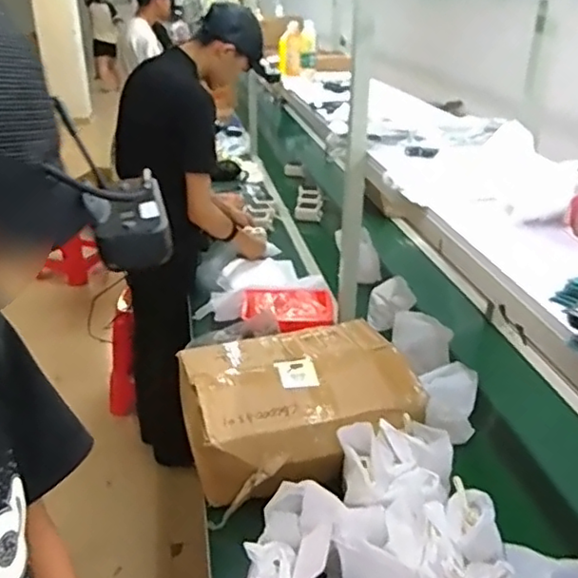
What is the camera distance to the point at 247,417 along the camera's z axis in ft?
3.544

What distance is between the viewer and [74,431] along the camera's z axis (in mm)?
667

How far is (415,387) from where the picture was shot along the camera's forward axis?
3.710 ft

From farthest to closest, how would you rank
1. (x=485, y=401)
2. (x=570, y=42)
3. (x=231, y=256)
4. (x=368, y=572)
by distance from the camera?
1. (x=231, y=256)
2. (x=485, y=401)
3. (x=570, y=42)
4. (x=368, y=572)

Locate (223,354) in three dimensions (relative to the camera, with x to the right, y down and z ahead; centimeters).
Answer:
(-13.6, 13.6, 128.4)

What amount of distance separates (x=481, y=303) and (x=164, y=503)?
3.936ft

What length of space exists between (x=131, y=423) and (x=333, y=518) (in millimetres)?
1502

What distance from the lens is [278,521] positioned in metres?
0.942

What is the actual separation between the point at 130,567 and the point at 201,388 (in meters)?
0.995

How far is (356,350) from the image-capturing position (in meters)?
1.242

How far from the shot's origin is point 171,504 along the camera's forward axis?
2.036 m

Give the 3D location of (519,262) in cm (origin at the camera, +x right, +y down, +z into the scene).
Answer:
(38.1, -4.3, 101.7)

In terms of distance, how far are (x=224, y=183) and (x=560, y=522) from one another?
1956 millimetres

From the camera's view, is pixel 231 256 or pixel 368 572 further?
pixel 231 256

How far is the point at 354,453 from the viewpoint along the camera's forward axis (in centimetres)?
103.8

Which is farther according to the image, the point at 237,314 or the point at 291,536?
the point at 237,314

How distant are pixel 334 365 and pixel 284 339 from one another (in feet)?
0.477

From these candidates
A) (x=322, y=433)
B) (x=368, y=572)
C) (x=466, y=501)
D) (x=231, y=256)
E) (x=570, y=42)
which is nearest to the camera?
(x=368, y=572)

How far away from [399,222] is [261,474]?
58.60 inches

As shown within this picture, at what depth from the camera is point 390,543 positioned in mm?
954

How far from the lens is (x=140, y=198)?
434 mm

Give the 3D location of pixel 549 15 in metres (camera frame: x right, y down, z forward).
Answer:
(0.585, -0.613, 1.379)
